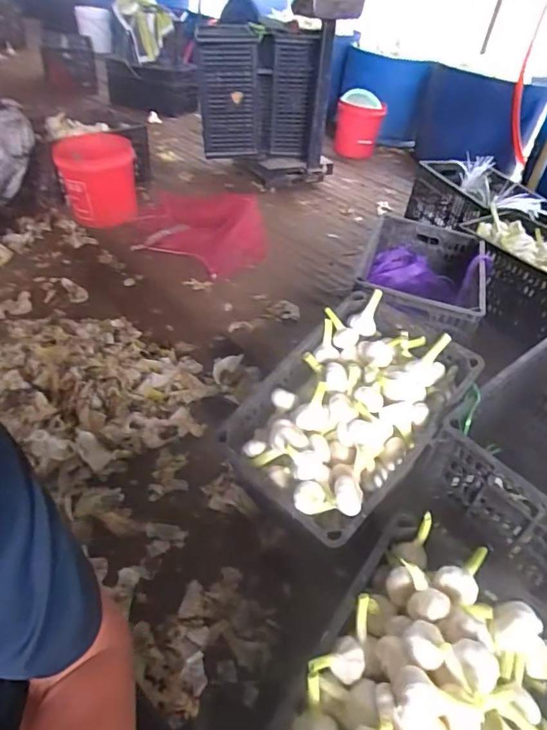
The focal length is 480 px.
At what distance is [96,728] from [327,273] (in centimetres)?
133.1

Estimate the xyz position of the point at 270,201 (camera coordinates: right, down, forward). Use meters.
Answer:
(-0.011, -0.620, 1.820)

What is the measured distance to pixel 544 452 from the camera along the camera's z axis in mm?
1012

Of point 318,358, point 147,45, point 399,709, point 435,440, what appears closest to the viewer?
point 399,709

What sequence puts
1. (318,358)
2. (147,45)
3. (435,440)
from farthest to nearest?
(147,45), (318,358), (435,440)

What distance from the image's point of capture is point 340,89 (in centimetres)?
239.1

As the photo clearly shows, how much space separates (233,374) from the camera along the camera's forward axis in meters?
1.210

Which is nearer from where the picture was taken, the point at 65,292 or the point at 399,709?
the point at 399,709

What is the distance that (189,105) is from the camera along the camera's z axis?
7.719 feet

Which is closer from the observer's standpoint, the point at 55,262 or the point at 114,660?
the point at 114,660

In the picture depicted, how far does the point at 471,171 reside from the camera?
1768 millimetres

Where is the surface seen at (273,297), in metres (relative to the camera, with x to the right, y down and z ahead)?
(-0.001, -0.190, 1.361)

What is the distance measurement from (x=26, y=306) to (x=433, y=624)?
1.304 metres

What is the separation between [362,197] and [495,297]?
811 millimetres

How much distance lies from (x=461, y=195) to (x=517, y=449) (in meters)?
0.969

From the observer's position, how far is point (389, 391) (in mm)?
849

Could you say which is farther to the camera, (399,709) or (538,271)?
(538,271)

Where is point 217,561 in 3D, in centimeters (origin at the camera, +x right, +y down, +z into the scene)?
(-10.5, 36.9, 90.5)

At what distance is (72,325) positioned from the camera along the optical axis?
1.255m

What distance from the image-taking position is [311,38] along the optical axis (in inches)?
64.78

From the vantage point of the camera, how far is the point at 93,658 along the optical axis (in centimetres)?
32.5

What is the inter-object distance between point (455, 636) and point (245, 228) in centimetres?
122.4

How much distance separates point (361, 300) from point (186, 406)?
0.485m
